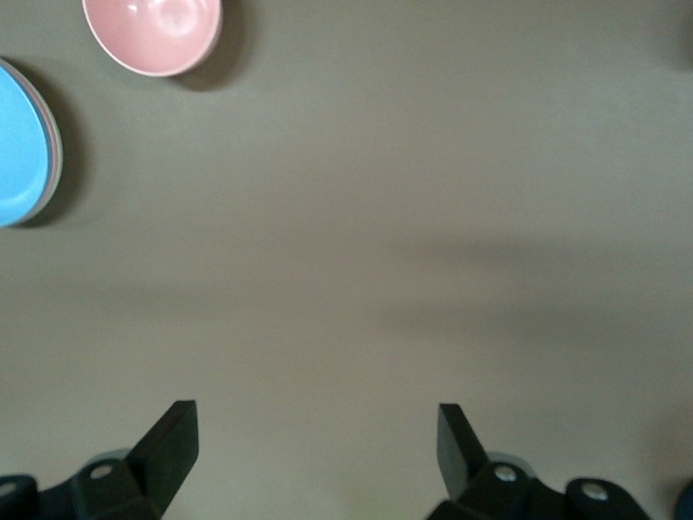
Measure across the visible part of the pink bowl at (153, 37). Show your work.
True size ≈ 12.3 cm
Edge pixels: (96, 38), (217, 38)
Size in pixels = 217 - 96 = 121 px
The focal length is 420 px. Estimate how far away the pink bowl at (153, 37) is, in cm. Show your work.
Distance = focal length × true size / size in pixels = 420 × 12.3 / 121 = 42.7 cm
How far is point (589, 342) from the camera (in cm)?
52.6
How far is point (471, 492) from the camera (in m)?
0.099
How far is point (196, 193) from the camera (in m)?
0.501
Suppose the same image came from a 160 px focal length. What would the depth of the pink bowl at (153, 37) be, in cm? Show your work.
Distance = focal length × true size / size in pixels = 160 × 12.3 / 121 = 16.3 cm
